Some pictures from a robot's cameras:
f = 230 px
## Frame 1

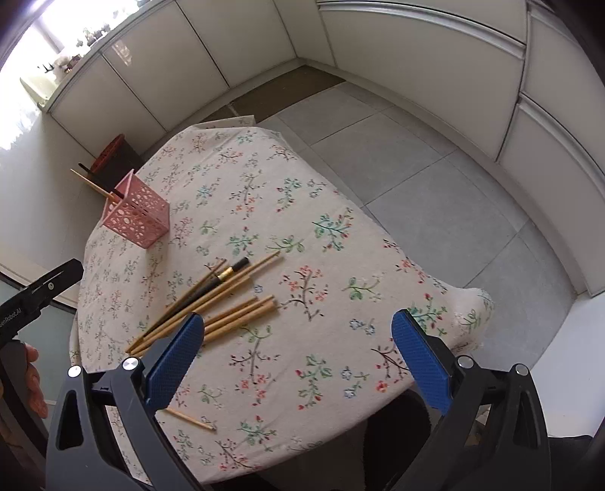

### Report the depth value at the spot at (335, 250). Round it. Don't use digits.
Twenty-four centimetres

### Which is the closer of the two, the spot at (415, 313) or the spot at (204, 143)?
The spot at (415, 313)

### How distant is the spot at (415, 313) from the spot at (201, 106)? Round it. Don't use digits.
One hundred twenty-nine centimetres

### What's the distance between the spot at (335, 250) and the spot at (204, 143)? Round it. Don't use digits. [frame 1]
Thirty-six centimetres

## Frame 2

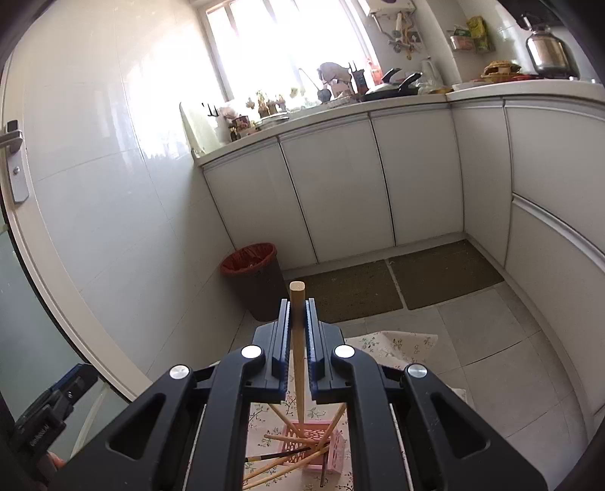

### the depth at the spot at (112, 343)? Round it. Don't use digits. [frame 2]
Thirty-four centimetres

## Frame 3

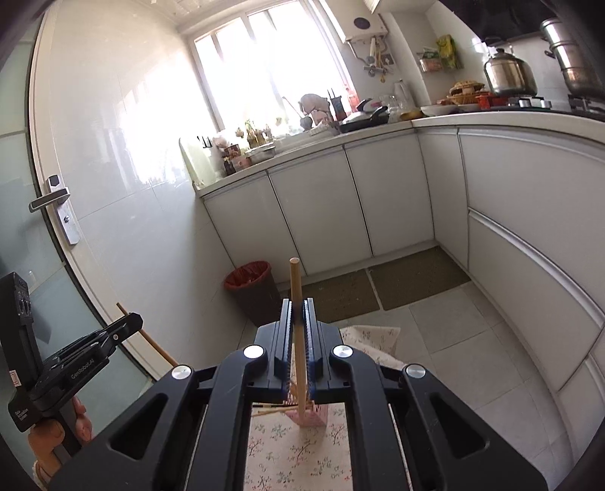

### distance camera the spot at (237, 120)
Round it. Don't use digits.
One hundred sixty-one centimetres

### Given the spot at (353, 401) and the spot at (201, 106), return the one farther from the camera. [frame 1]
The spot at (201, 106)

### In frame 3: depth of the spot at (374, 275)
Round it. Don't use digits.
One hundred thirty centimetres

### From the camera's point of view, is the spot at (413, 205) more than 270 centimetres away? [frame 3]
No

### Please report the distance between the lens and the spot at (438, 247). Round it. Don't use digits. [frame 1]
Forty-six centimetres

